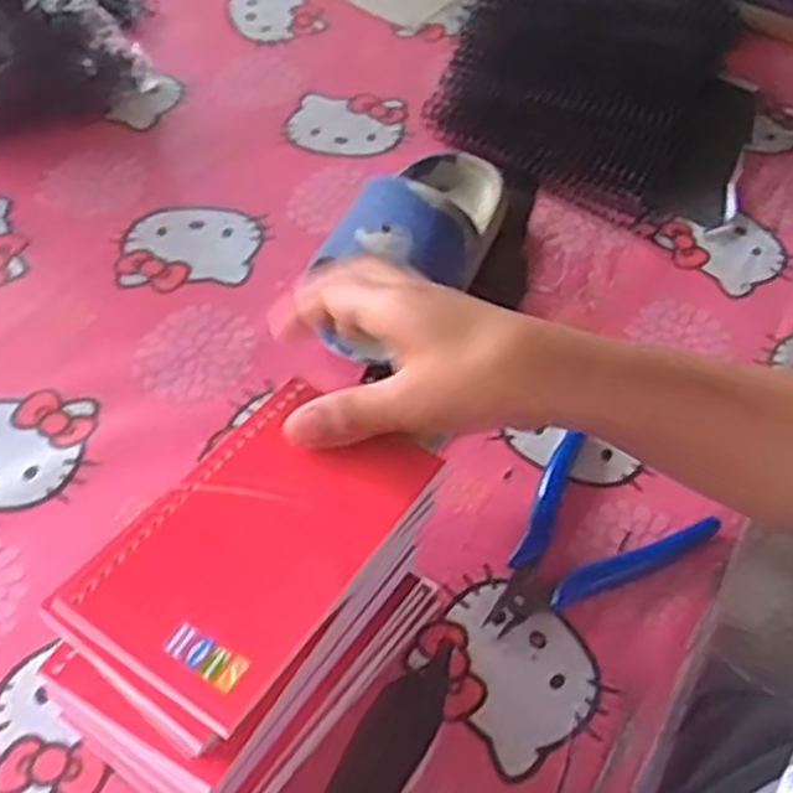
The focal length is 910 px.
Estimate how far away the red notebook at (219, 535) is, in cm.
34.6
